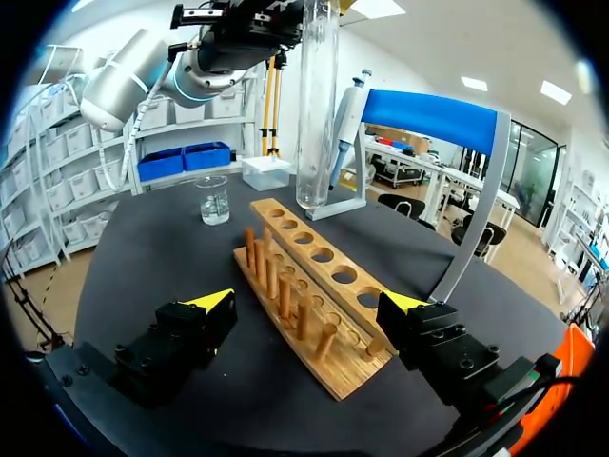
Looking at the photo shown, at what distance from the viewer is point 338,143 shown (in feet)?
1.126

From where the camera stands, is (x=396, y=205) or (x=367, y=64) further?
(x=367, y=64)

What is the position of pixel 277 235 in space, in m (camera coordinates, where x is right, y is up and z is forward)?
(-0.033, -0.014, 0.209)

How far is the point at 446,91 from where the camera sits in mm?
3797

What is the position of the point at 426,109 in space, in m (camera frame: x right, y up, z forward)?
(0.168, 0.159, 0.216)

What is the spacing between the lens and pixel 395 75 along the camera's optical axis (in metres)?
2.995

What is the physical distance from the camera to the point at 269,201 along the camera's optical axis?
269mm

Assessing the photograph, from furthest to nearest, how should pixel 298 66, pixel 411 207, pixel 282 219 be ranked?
1. pixel 298 66
2. pixel 411 207
3. pixel 282 219

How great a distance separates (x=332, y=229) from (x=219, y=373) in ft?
1.001

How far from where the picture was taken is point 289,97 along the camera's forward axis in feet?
7.181

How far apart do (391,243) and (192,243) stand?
1.181 feet

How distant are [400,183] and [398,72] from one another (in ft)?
8.002

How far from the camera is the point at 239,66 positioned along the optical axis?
16.1 centimetres

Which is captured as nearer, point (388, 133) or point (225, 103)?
point (225, 103)

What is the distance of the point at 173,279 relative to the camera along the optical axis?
23.2 cm

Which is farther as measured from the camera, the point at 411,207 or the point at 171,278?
the point at 411,207

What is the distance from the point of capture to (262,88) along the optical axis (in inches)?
57.43

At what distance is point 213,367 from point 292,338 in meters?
0.088

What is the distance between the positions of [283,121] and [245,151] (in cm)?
67.0

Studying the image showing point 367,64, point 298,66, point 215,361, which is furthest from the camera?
point 367,64

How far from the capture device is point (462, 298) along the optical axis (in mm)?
226

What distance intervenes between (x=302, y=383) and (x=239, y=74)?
356 mm

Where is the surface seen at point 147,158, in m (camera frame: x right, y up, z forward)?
(-1.575, 0.624, 1.426)
